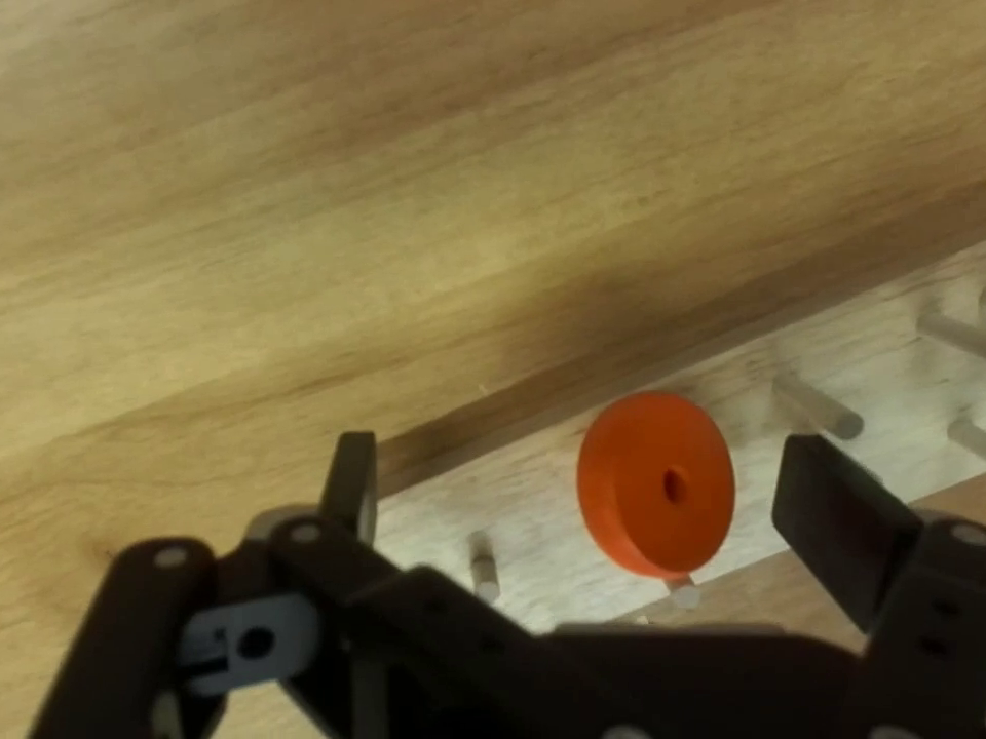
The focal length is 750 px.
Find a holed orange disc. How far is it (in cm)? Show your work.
Pixel: (657, 494)
Endpoints: (656, 393), (656, 576)
Apparent span = 576 − 393 = 183 px
Actual span ≈ 3.6 cm
Depth = focal length × actual span / apparent span = 750 × 3.6 / 183 = 14.8 cm
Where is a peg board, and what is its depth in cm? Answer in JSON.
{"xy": [904, 378], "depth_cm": 17.1}
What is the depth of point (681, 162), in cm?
16.6
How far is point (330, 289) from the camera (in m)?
0.17
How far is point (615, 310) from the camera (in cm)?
17.6
